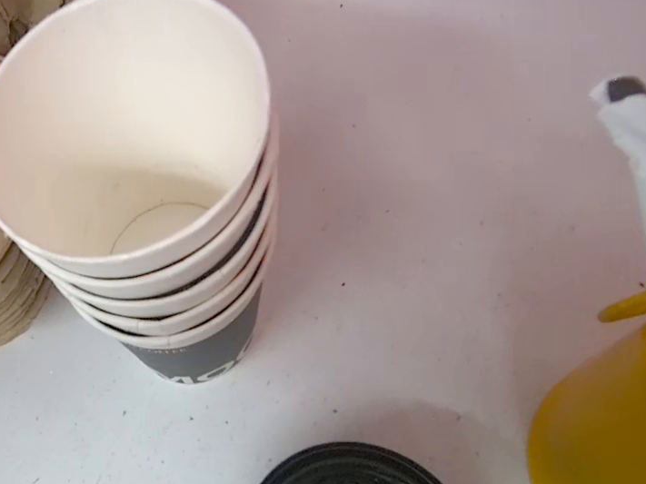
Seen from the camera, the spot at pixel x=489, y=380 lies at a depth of 335 mm.
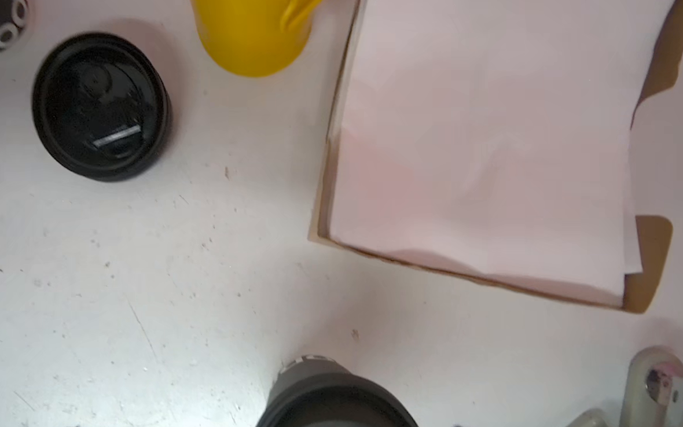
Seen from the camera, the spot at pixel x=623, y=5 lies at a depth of 311 mm.
